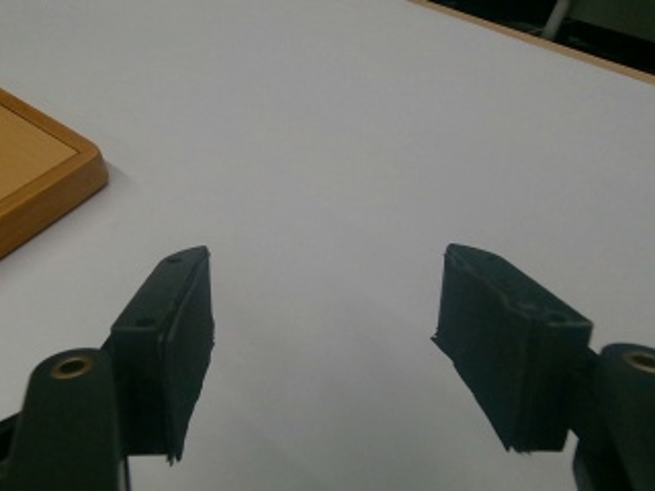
[request] Point (596, 179) nearer to the lens than point (402, 264)? (yes/no)
[reply] no
[request] Guess how far point (1, 244) is from the lens.
[reply] 18.4 cm
[request] Distance of point (596, 205) from the lens?
[reply] 25.9 cm
[request] How far away does point (115, 101) sit from the point where this was shot?
[reply] 26.7 cm
